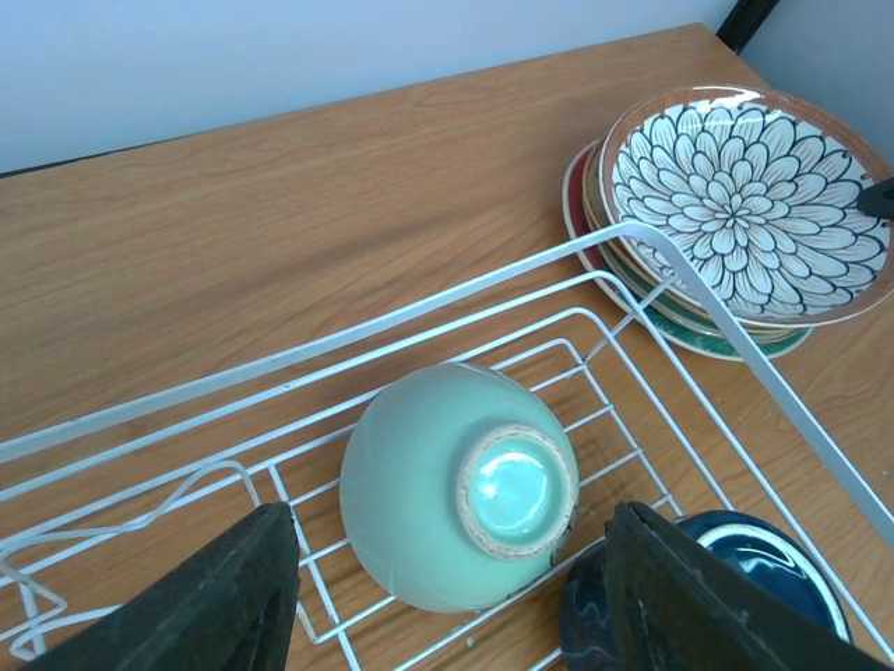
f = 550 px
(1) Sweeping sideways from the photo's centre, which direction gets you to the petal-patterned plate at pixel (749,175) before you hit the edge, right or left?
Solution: right
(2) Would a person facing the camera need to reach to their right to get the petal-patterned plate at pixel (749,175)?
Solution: no
